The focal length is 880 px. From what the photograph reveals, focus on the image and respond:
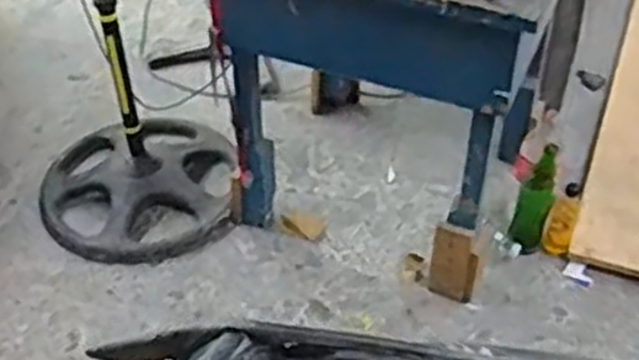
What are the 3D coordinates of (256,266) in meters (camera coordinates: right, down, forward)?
(-0.143, 0.197, 1.984)

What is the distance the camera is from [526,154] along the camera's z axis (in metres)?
1.986

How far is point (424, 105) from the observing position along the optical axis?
7.517 ft

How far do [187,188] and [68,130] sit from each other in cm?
49.9

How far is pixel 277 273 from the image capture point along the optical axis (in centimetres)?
197.6

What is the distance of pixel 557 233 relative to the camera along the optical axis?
195.2 centimetres

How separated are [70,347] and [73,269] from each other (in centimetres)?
22.3

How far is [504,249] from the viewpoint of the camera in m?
1.978

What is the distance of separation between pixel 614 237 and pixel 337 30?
0.836 metres

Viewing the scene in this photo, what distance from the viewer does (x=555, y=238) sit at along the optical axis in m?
1.958

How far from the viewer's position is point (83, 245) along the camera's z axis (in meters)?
1.998

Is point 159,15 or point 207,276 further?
point 159,15

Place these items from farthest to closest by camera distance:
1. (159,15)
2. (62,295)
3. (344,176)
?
1. (159,15)
2. (344,176)
3. (62,295)

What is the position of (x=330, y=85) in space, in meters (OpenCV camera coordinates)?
(0.028, -0.244, 2.299)

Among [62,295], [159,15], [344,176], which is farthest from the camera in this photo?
[159,15]

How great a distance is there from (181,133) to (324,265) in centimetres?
54.6

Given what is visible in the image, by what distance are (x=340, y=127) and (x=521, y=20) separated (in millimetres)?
972

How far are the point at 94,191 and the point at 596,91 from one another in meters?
1.368

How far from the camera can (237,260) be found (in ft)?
6.525

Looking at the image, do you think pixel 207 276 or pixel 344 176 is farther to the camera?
pixel 344 176

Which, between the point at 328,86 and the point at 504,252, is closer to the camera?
the point at 504,252

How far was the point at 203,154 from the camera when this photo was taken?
7.366 feet

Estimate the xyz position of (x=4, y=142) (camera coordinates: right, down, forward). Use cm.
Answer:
(-84.7, -10.0, 234.5)
